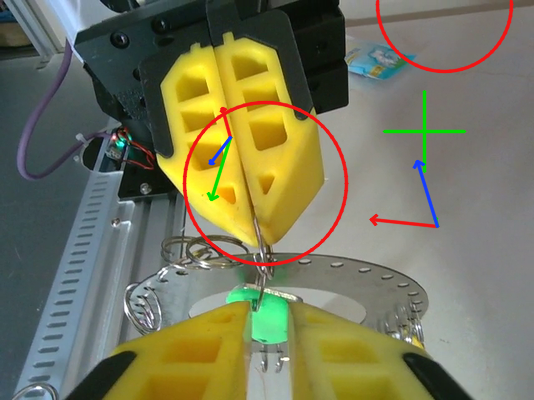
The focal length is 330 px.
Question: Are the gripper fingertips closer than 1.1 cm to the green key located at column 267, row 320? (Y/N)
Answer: N

